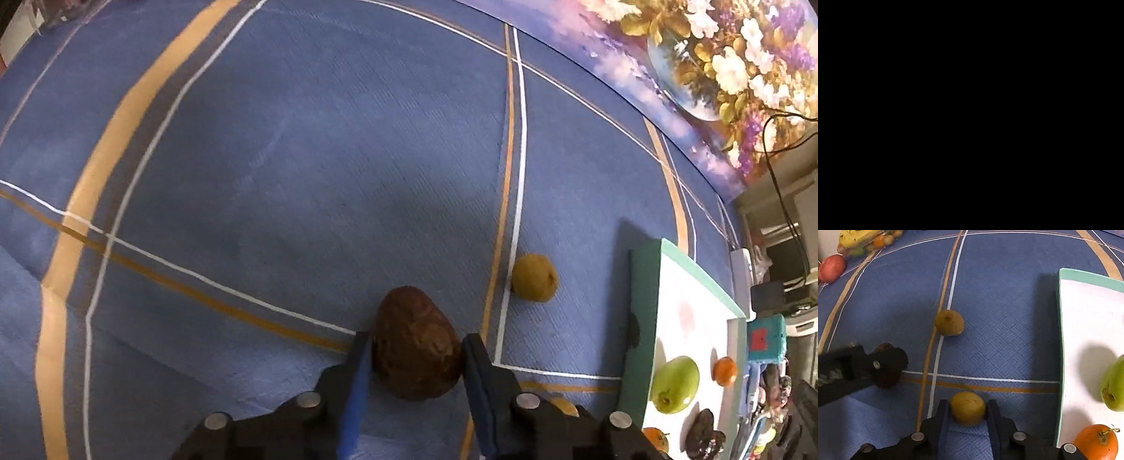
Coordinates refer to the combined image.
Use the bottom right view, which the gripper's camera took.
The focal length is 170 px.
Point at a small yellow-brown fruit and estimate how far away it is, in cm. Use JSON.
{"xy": [967, 407], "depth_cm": 11.0}
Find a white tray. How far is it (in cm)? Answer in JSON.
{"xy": [1104, 326], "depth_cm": 11.9}
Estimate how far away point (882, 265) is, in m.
0.240
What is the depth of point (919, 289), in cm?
18.6
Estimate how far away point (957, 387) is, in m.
0.137
